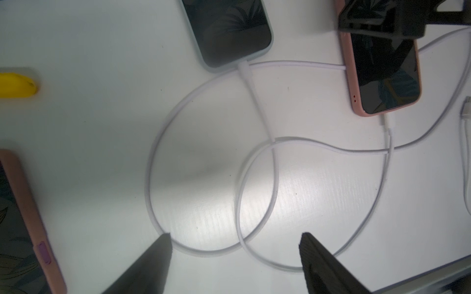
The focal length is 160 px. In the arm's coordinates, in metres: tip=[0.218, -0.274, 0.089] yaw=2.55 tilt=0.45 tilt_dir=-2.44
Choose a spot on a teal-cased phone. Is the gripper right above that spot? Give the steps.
Teal-cased phone: at (227, 30)
Going straight down, the gripper lands at: (225, 194)
Error right in the image: about 0.002 m
Error up in the image: about 0.149 m
Image right, in the arm's axes = (cos(yaw), sin(yaw)) = (cos(2.55), sin(2.55)) = (-0.830, 0.558)
Image up, in the arm's axes = (-sin(yaw), cos(yaw)) = (-0.558, -0.830)
Move = error right * image right + error up * image up = 0.002 * (-0.830, 0.558) + 0.149 * (-0.558, -0.830) = (-0.085, -0.123) m
New position = tip + move = (0.218, -0.274) + (-0.085, -0.123) = (0.133, -0.397) m
Length of the move = sqrt((-0.085)^2 + (-0.123)^2) = 0.150 m
Lined up (within 0.02 m)? 0.150 >= 0.02, so no
